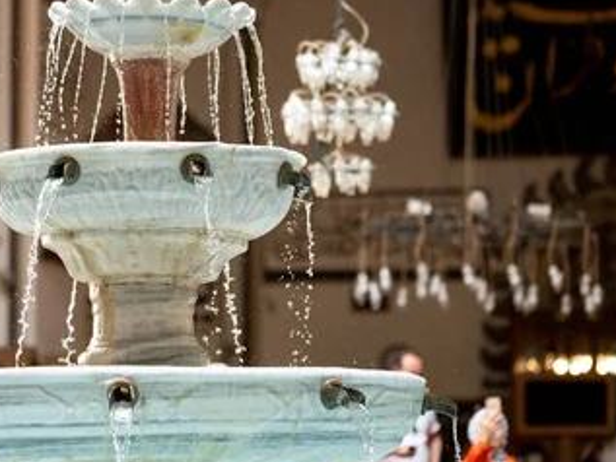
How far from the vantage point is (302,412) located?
4.90 meters

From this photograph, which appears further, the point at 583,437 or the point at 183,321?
the point at 583,437

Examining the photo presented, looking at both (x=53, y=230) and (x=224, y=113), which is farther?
(x=224, y=113)

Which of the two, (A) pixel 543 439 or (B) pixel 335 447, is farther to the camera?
(A) pixel 543 439

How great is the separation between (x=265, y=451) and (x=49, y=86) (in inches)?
385

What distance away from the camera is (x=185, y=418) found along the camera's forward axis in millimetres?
4845

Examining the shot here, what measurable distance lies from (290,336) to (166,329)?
561 inches

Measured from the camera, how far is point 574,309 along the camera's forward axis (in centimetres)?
1928

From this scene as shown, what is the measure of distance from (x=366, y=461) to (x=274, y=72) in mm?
14128

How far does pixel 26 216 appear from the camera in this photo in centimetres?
541

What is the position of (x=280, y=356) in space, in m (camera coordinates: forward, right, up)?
(19.56, -0.16, -0.75)

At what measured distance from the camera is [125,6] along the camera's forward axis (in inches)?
220

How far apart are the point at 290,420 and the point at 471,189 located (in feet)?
48.2

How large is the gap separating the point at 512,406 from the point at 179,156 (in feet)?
45.9

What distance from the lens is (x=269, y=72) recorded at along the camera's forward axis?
63.5ft

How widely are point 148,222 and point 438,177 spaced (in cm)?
1438

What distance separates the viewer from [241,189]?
17.6ft

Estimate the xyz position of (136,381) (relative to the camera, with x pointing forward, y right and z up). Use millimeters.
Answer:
(4775, -249, -219)

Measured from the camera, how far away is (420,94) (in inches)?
777

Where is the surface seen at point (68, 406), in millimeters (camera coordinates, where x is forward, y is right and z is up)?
(4815, -351, -258)

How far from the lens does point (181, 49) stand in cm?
570
